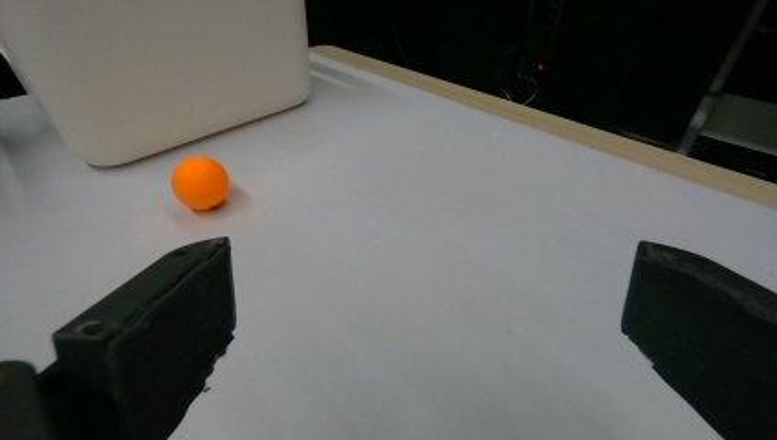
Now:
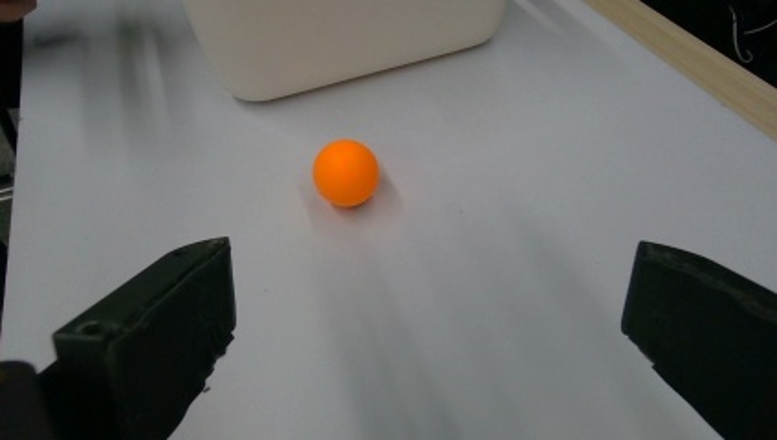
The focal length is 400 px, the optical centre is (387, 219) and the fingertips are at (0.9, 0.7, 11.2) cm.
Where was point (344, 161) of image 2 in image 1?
[195, 168]
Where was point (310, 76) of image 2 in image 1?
[159, 137]
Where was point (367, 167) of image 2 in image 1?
[218, 173]
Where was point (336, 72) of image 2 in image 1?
[183, 133]
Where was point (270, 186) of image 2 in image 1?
[135, 215]
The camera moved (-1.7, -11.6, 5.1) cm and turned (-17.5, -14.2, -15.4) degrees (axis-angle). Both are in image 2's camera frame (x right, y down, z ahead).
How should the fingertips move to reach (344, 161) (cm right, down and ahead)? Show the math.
Same point in image 1: (195, 168)
Lens distortion: small
Without the rotation = (195, 168) rotated by (17.5, 14.2, 15.4) degrees = (329, 6)
Shift in y = 6 - 161 = -155 px
Pixels from centre = 6 - 219 = -213 px
Depth = (focal length * move down - pixels from centre * move ahead) / shift = (400 * (-11.6) - (-213) * 5.1) / (-155) = (-4640 - (-1086.3)) / (-155) = -3553.7 / (-155) = 22.9 cm
Right of the camera = (x - centre x) * depth / focal length = (344 - 387) * 22.9 / 400 = -2.5 cm
Down from the camera = (y - centre y) * depth / focal length = (161 - 219) * 22.9 / 400 = -3.3 cm
Offset = (right, down, depth) - fingertips = (-2.5, -3.3, 22.9) - (0.9, 0.7, 11.2) = (-3.4, -4.0, 11.7) cm
Would the fingertips close on that exact spot? no
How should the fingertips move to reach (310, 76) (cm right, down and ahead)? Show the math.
Same point in image 1: (159, 137)
Lens distortion: small
Without the rotation = (159, 137) rotated by (17.5, 14.2, 15.4) degrees = (301, -36)
Shift in y = -36 - 76 = -112 px
Pixels from centre = -36 - 219 = -255 px
Depth = (focal length * move down - pixels from centre * move ahead) / shift = (400 * (-11.6) - (-255) * 5.1) / (-112) = (-4640 - (-1300.5)) / (-112) = -3339.5 / (-112) = 29.8 cm
Right of the camera: about -5.8 cm
Down from the camera: about -10.8 cm
Offset = (right, down, depth) - fingertips = (-5.8, -10.8, 29.8) - (0.9, 0.7, 11.2) = (-6.7, -11.5, 18.6) cm
Would the fingertips close on that exact spot? no
